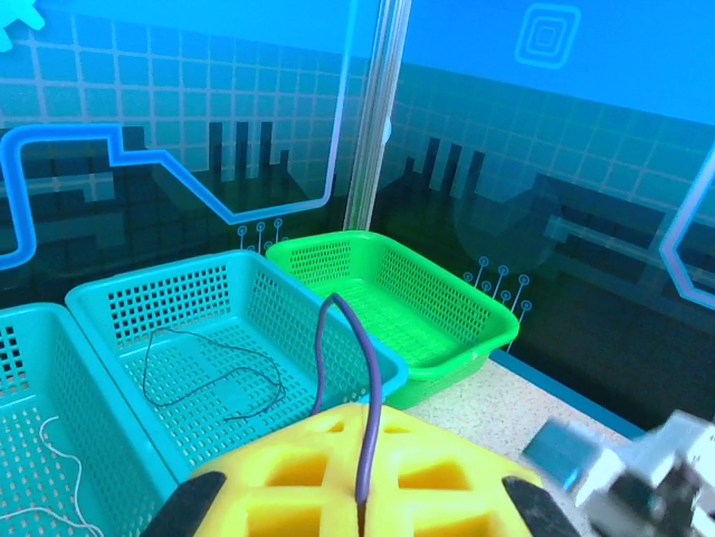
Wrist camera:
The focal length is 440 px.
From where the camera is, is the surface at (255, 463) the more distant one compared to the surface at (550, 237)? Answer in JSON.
{"estimate": false}

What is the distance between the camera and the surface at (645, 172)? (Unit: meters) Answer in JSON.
{"estimate_m": 0.557}

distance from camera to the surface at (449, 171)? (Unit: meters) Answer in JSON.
{"estimate_m": 0.742}

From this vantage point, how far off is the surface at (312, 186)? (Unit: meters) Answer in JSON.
{"estimate_m": 0.776}

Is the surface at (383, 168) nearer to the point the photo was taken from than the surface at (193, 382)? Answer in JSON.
{"estimate": false}

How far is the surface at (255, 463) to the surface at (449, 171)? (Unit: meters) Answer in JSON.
{"estimate_m": 0.723}

